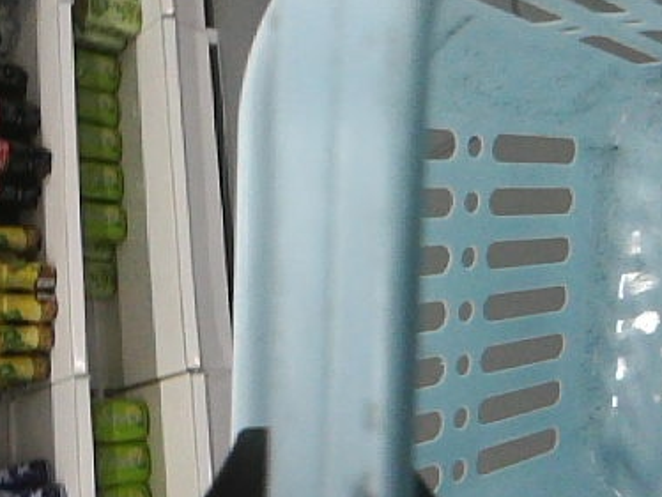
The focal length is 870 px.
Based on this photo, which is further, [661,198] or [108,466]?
[108,466]

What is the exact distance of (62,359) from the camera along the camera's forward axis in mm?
1911

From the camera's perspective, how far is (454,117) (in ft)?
0.89

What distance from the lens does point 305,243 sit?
8.9 centimetres

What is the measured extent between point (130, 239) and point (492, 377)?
202.4 cm

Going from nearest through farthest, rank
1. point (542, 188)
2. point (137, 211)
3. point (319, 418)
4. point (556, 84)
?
1. point (319, 418)
2. point (556, 84)
3. point (542, 188)
4. point (137, 211)

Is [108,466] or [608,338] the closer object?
[608,338]

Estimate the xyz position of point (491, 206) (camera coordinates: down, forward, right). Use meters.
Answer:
(-0.013, 0.279, 0.051)

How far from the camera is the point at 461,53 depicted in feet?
0.85

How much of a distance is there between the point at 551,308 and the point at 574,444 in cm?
5.1

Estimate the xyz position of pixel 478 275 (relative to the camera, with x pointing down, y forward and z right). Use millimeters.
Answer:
(9, 279, 47)

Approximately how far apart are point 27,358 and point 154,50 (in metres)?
0.83

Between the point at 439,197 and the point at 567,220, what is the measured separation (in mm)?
47

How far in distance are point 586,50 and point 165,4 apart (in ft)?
6.82

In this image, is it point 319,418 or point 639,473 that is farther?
point 639,473

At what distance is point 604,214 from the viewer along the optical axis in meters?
0.31

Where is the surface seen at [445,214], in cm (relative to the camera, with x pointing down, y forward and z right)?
(-1.0, 27.4, 3.6)

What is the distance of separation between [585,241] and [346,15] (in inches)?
9.17

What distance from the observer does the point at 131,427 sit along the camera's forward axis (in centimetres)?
205.3

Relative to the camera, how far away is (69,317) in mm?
1910

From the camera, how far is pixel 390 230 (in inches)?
3.42

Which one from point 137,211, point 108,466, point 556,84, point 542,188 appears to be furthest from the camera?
point 137,211

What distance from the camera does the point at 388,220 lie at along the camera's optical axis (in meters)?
0.09
